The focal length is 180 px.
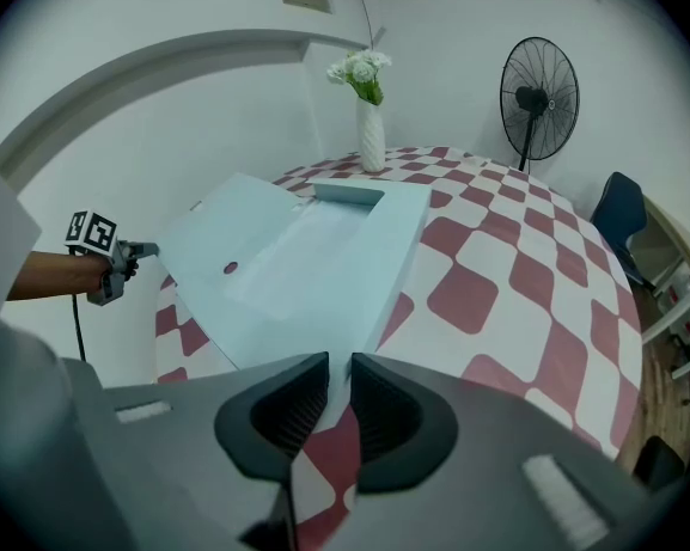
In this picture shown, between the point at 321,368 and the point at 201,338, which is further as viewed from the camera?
the point at 201,338

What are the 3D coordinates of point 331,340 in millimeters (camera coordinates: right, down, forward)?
(-9, 47, 129)

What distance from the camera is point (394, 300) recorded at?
177mm

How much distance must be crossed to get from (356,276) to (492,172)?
1.804 ft

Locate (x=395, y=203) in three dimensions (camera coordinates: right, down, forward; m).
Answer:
(0.064, -0.090, 0.215)

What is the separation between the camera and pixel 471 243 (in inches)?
9.27

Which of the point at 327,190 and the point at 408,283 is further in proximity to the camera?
the point at 327,190

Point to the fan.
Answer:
[539, 91]

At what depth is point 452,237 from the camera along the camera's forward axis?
0.821ft

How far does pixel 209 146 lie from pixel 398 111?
1.344 m

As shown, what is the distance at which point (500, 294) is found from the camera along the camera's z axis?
17.7 cm

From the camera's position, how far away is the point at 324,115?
100.2cm

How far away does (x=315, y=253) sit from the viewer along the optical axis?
0.872 ft

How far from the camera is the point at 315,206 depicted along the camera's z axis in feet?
1.165

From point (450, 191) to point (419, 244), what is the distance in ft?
0.654

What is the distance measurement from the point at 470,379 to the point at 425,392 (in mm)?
120

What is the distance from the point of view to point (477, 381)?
0.131 meters

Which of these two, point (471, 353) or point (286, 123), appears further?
point (286, 123)
